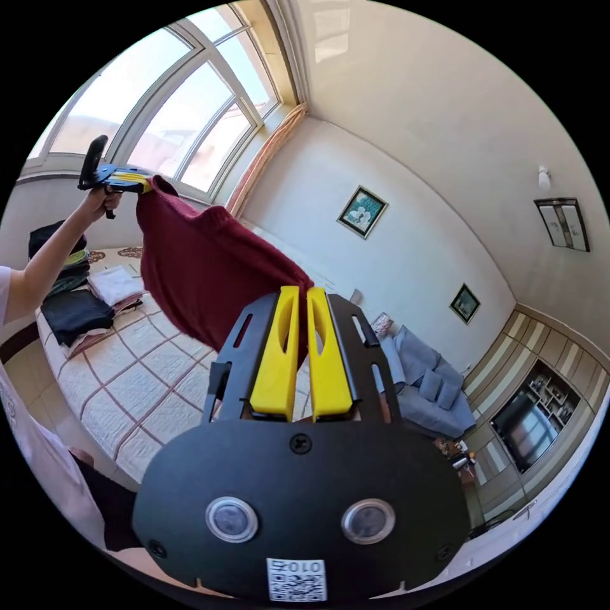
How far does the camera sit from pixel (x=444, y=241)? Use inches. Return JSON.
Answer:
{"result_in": 86.1}
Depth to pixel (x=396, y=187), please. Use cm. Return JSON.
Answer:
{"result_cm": 206.4}
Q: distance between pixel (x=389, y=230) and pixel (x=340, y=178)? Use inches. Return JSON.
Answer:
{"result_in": 41.3}
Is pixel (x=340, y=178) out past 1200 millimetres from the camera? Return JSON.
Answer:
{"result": true}
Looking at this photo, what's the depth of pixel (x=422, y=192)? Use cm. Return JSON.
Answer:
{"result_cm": 201.4}
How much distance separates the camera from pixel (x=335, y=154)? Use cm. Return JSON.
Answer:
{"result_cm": 200.5}
